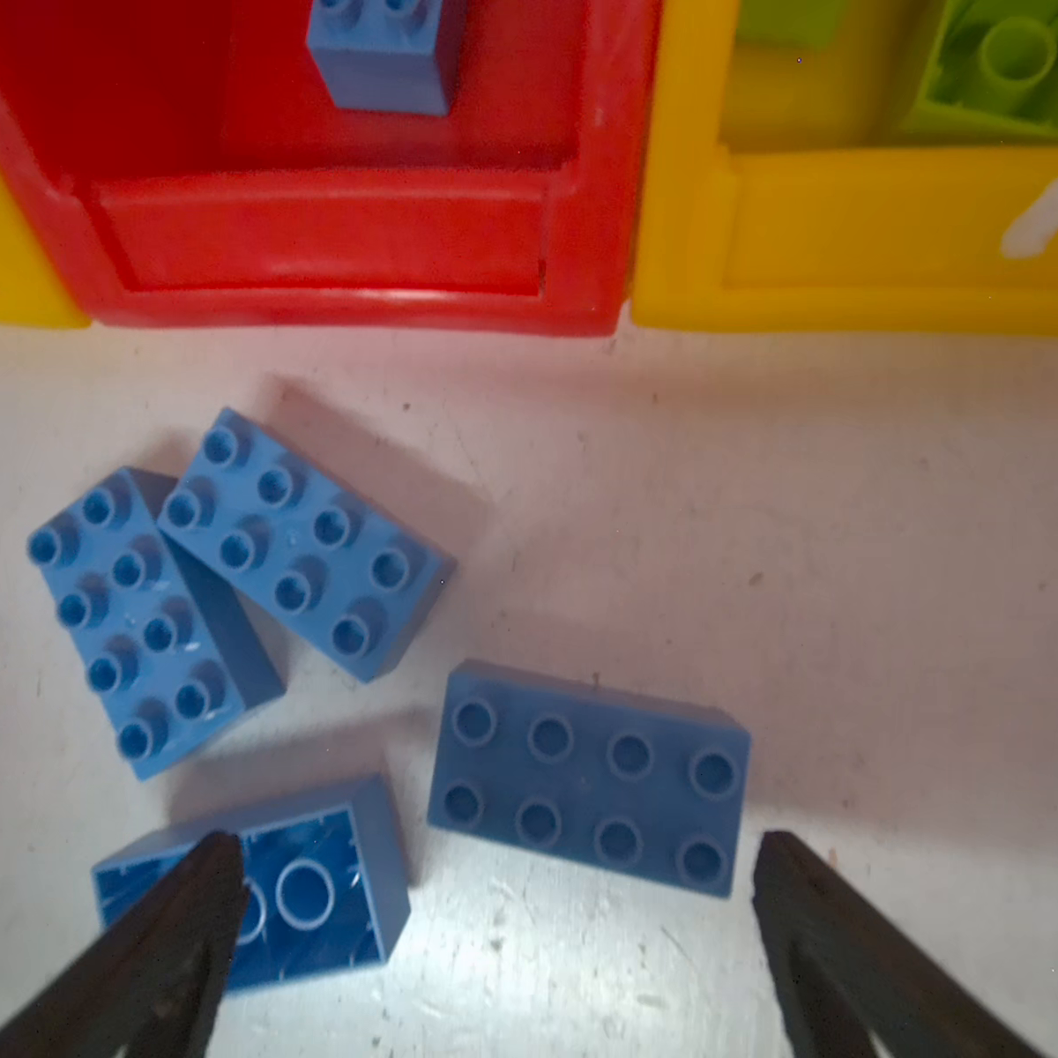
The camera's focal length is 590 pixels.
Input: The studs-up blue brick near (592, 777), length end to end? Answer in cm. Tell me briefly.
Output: Best guess, 6.4 cm.
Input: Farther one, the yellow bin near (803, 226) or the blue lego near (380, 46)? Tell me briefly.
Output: Looks like the blue lego.
